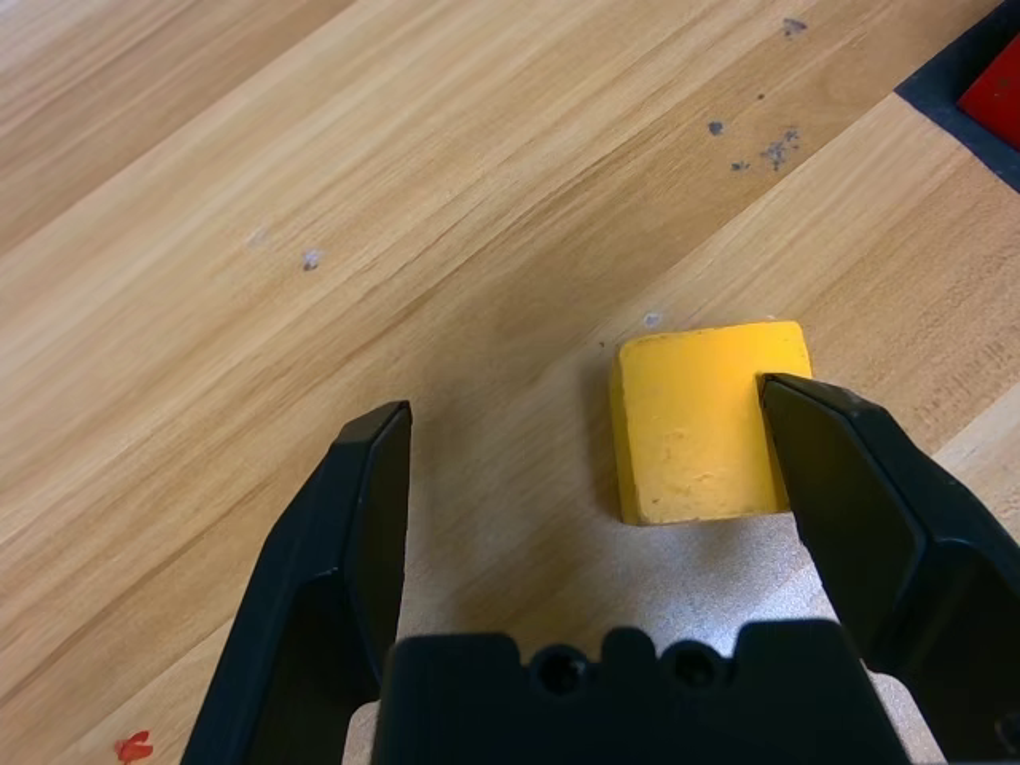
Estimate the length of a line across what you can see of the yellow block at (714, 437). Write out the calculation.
Actual size ~ 3.9 cm
Endpoints: (705, 328), (722, 518)
Apparent size = sqrt((722 - 705)**2 + (518 - 328)**2) = 191 px
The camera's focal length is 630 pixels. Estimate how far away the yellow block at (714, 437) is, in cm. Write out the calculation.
Depth = focal length * actual size / apparent size = 630 * 3.9 / 191 = 12.9 cm
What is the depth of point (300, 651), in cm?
7.3
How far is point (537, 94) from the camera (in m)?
0.200
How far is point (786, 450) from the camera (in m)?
0.113
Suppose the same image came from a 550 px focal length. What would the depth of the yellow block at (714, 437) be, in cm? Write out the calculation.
Depth = focal length * actual size / apparent size = 550 * 3.9 / 191 = 11.2 cm
